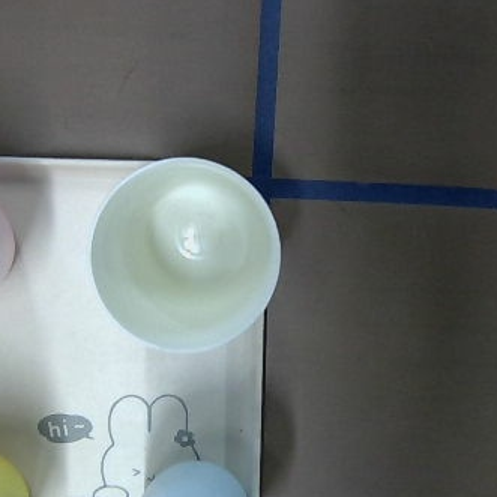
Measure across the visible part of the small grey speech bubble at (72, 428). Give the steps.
Actual size ≈ 2.8 cm
Opposite edges: (38, 428), (92, 428)
Apparent size = 92 − 38 = 54 px
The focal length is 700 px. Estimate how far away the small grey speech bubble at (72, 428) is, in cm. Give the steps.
Distance = focal length × actual size / apparent size = 700 × 2.8 / 54 = 36.3 cm
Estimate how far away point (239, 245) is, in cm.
35.4
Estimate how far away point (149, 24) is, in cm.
34.1
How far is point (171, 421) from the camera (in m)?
0.370
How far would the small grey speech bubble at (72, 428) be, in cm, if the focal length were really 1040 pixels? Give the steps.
Distance = focal length × actual size / apparent size = 1040 × 2.8 / 54 = 53.9 cm
